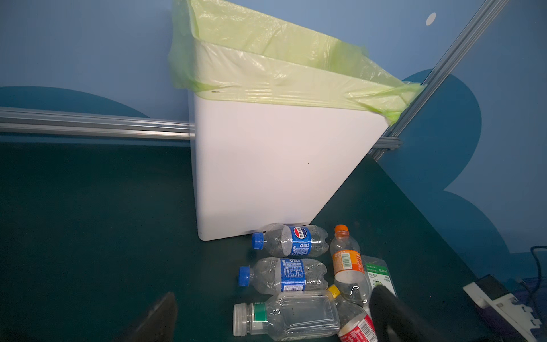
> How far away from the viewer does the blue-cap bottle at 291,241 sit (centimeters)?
That's 36.3cm.
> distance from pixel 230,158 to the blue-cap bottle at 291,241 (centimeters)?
Straight line: 20.3cm.
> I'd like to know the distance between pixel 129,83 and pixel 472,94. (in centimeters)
I get 88.5cm.
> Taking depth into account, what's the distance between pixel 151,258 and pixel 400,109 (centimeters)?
Straight line: 43.7cm.
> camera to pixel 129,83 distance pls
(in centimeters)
Around 38.4cm.
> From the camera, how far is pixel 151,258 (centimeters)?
32.9cm from the camera.
